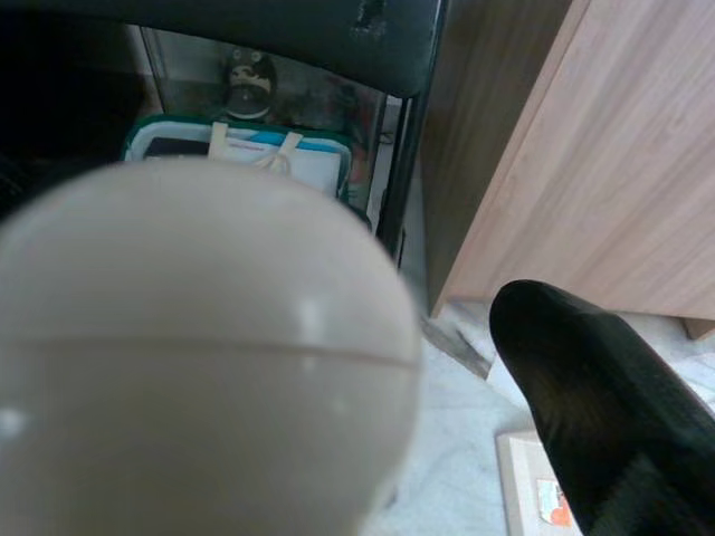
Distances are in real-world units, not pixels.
As the crow flies, the spot at pixel x=137, y=145 to the spot at pixel x=542, y=413 is 803 millimetres.
The distance from the camera to the spot at pixel x=258, y=463 comes out to 60 millimetres.
The distance between the lens and the spot at pixel x=211, y=59 is 909 millimetres.
